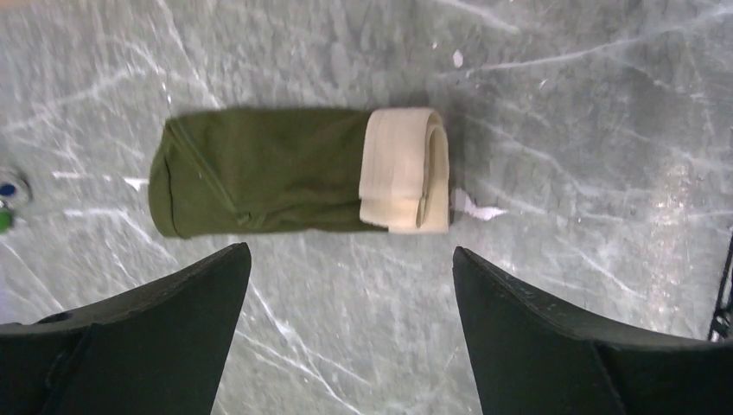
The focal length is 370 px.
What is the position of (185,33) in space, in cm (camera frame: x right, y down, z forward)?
(-13.5, -13.2, 27.7)

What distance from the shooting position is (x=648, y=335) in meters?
0.068

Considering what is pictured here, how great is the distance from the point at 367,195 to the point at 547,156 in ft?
0.325

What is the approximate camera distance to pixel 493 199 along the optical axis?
0.215 m

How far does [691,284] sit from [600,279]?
0.039m

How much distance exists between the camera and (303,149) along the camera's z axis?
0.233 metres

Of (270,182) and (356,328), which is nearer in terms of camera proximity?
(270,182)

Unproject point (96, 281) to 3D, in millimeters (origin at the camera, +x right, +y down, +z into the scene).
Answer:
(-288, 77, 396)

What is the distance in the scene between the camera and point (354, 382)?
0.286 meters

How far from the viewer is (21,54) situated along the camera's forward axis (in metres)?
0.360

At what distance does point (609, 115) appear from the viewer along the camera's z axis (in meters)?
0.184

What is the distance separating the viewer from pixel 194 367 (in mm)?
102

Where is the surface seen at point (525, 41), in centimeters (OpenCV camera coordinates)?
(8.3, -8.7, 19.2)

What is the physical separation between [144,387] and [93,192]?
364 mm

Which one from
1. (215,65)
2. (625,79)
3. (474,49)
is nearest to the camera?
(625,79)

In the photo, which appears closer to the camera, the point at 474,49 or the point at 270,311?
the point at 474,49

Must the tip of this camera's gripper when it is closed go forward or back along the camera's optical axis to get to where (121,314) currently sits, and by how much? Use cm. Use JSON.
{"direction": "back", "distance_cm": 7.2}

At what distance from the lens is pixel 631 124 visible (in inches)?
7.15

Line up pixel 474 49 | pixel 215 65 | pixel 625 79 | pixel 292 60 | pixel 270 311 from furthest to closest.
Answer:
pixel 270 311 → pixel 215 65 → pixel 292 60 → pixel 474 49 → pixel 625 79

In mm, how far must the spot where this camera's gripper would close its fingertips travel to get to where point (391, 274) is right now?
109

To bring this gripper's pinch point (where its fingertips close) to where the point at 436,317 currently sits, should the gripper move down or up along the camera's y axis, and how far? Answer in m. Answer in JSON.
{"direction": "down", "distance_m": 0.054}

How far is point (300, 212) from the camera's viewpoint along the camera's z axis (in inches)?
9.64

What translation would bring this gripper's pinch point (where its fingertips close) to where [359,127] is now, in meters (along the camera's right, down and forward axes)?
(0.002, -0.064, 0.064)

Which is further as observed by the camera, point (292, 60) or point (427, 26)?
point (292, 60)

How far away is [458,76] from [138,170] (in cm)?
28.5

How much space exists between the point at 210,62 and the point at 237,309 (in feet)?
0.693

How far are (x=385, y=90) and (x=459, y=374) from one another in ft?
0.627
